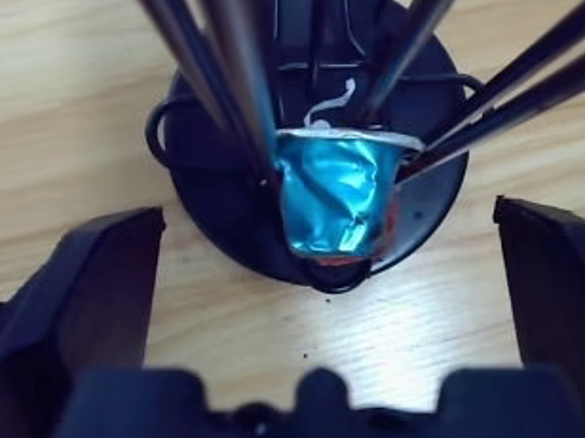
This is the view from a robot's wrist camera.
am i right that the blue capsule near <335, 194> is further from camera than the spot at <350, 59>
(a) Yes (b) No
Answer: b
What's the depth to the spot at <371, 383>?
(a) 21.0 centimeters (b) 11.3 centimeters (c) 39.1 centimeters (d) 72.8 centimeters
Answer: a
Estimate depth: the spot at <217, 283>.
(a) 33.8 centimeters (b) 21.1 centimeters
Answer: b
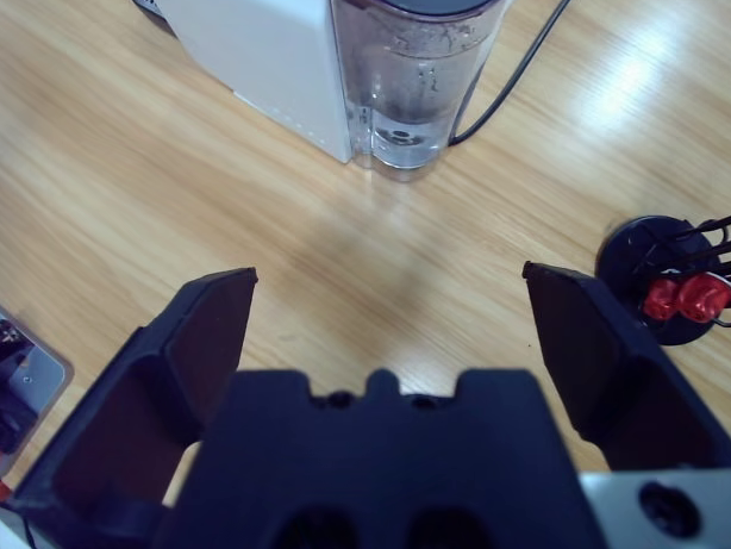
What's the depth to the spot at <74, 391>?
(a) 29.2 centimeters (b) 13.7 centimeters (c) 62.4 centimeters (d) 133.0 centimeters
Answer: a
Estimate depth: the black round stand near <675, 276>.
(a) 14.3 centimeters (b) 24.9 centimeters (c) 43.3 centimeters (d) 8.2 centimeters
Answer: b
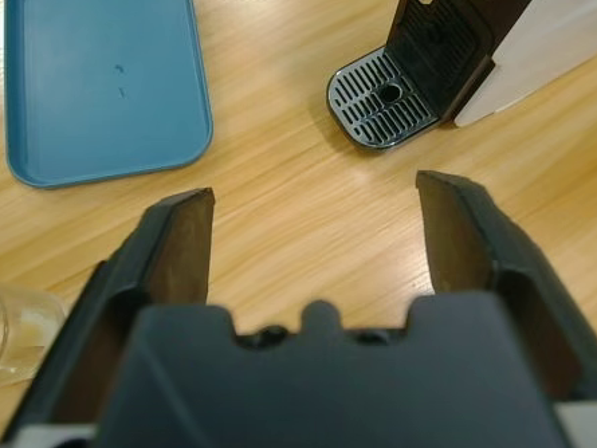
What's the depth to the tray near <101, 55>?
(a) 36.3 centimeters (b) 74.4 centimeters (c) 152.2 centimeters (d) 311.4 centimeters
Answer: a
Estimate depth: the spot at <32, 314>.
(a) 110.8 centimeters (b) 26.6 centimeters (c) 54.3 centimeters
Answer: b
